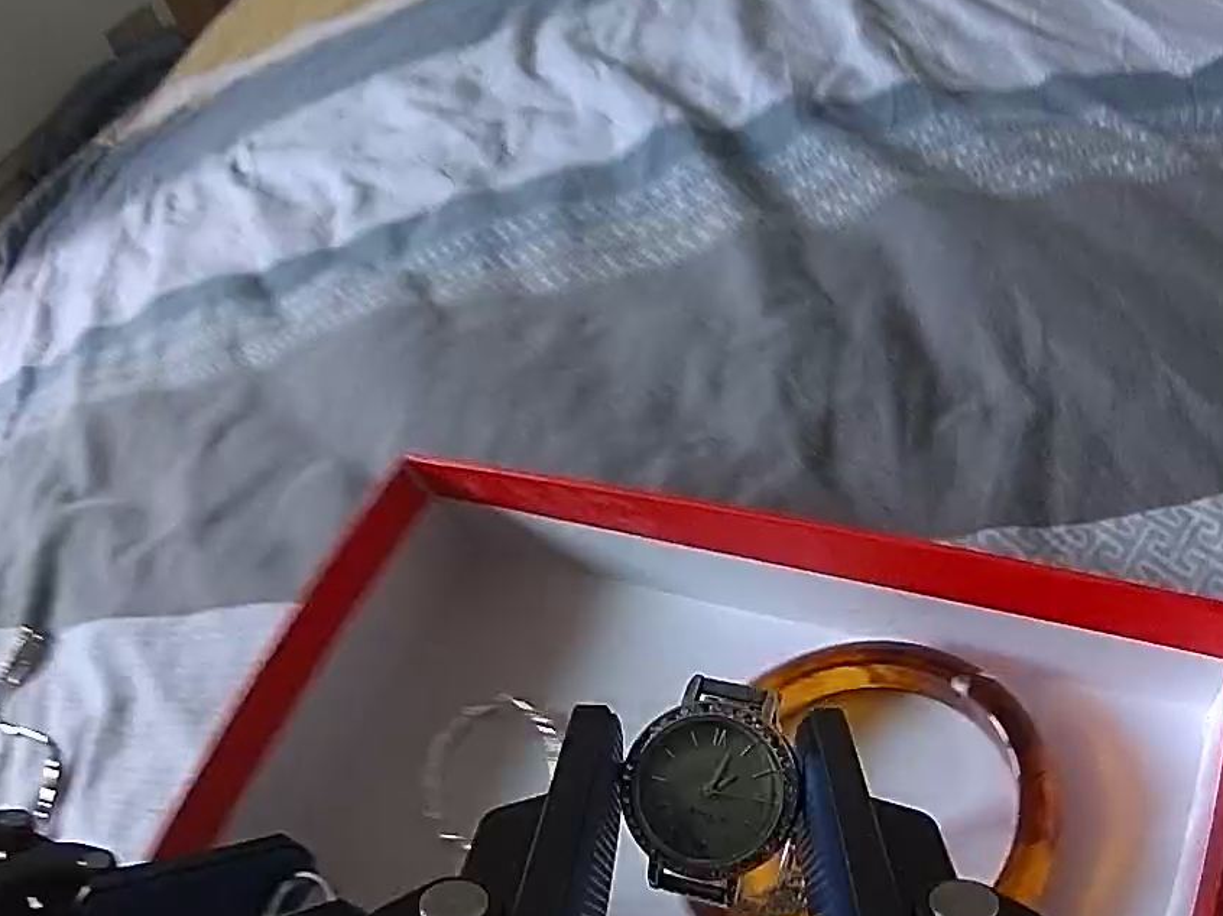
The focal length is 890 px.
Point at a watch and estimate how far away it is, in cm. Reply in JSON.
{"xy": [714, 769], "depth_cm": 10.6}
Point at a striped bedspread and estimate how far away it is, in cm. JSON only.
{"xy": [850, 136], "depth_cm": 34.5}
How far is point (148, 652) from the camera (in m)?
0.274
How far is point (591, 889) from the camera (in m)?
0.085
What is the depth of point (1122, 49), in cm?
35.9
